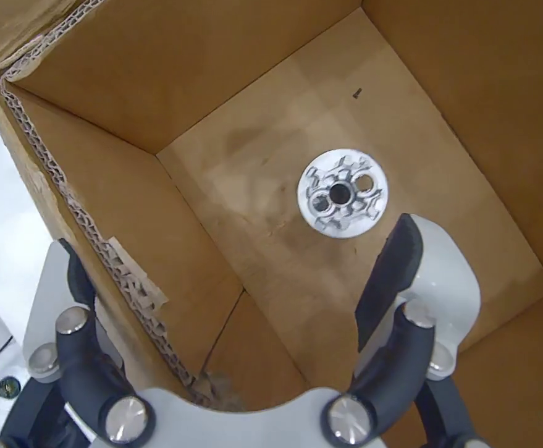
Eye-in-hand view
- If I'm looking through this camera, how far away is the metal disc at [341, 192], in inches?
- Approx. 9.4 inches
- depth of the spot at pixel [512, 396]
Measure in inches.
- Approx. 7.8 inches
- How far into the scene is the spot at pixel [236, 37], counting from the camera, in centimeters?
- Approx. 18.0 centimeters
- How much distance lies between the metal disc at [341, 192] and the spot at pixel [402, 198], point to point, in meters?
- Approx. 0.051 meters
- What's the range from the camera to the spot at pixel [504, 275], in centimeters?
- Approx. 24.9 centimeters
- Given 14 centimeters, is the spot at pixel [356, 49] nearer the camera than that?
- No
